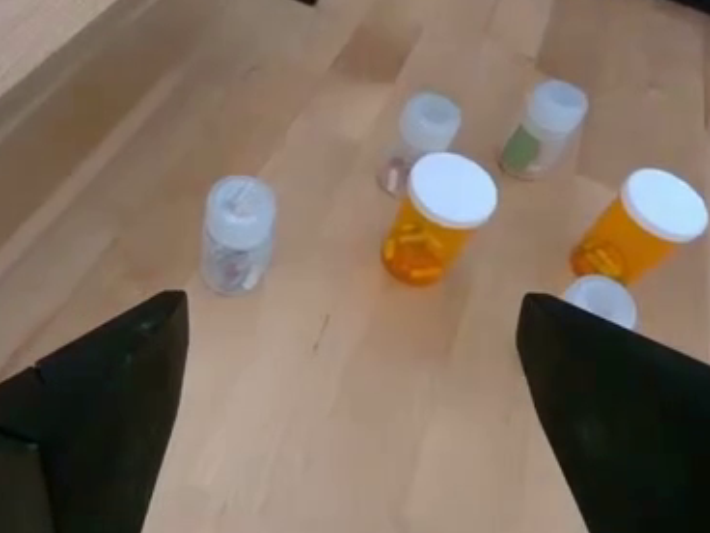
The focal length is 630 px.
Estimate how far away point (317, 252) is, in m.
0.363
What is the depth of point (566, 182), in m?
0.437
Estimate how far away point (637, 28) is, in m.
0.592
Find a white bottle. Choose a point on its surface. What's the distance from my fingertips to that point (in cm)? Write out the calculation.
Where the fingertips would meet: at (350, 330), depth ≈ 11.0 cm
White bottle: at (431, 116), depth ≈ 35.7 cm
Ahead = object depth − fingertip depth = 35.7 − 11.0 = 24.7 cm
Right of the fingertips ≈ 6.9 cm
Down from the fingertips ≈ -7.8 cm
Distance = √(ahead² + right² + down²) = √(24.7² + 6.9² + (-7.8)²) = 26.8 cm
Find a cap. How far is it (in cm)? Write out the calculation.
Location: (452, 192)
Edge pixels: (409, 173), (494, 207)
Span in pixels = √((494 − 409)² + (207 − 173)²) = 92 px
Physical span ≈ 4.5 cm
Depth = focal length × physical span / span in pixels = 630 × 4.5 / 92 = 30.8 cm
